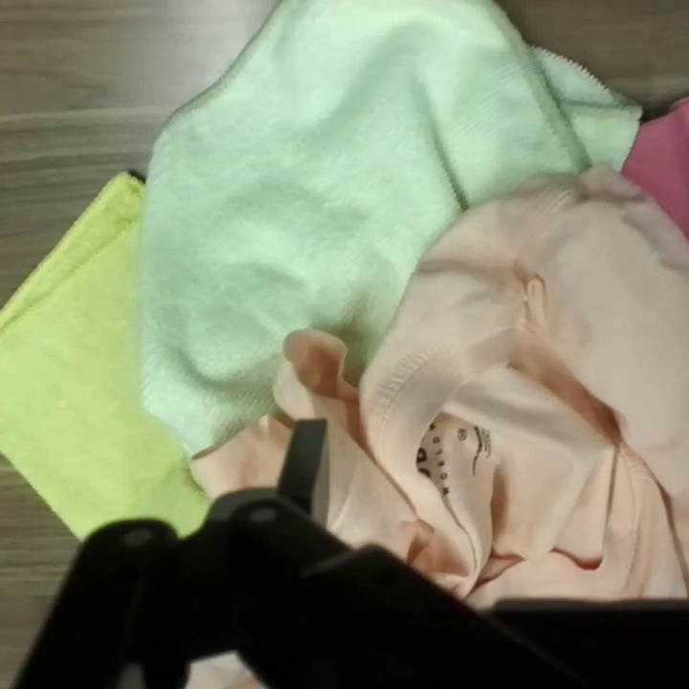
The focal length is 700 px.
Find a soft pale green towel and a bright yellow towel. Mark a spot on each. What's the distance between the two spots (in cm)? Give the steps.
Soft pale green towel: at (388, 111), depth ≈ 28.3 cm
Bright yellow towel: at (40, 386), depth ≈ 35.0 cm
Difference across the image ≈ 20.8 cm
Depth difference = 35.0 - 28.3 = 6.7 cm
Total distance = √(difference across the image² + depth difference²) = √(20.8² + 6.7²) = 21.9 cm
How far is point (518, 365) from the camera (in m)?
0.286
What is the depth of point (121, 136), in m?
0.320
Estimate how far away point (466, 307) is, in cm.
26.3
